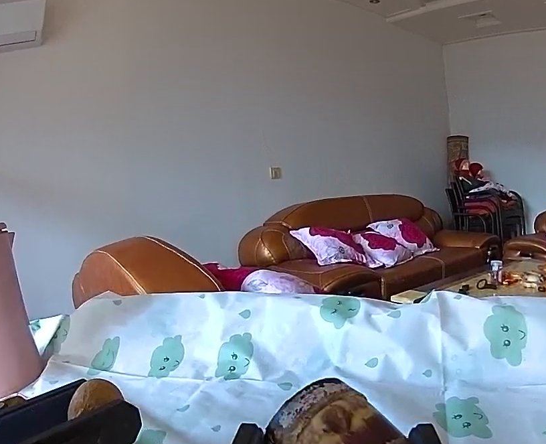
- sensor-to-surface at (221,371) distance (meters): 0.41
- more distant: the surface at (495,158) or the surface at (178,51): surface at (495,158)
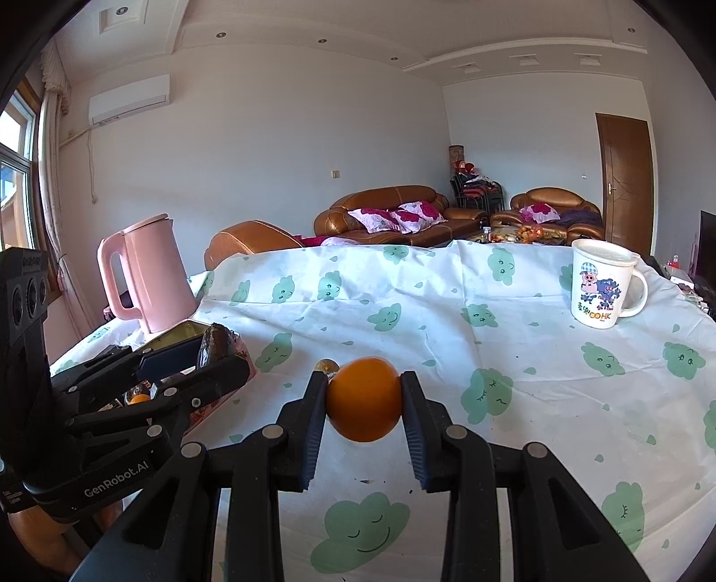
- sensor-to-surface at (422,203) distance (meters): 3.09
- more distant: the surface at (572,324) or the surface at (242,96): surface at (242,96)
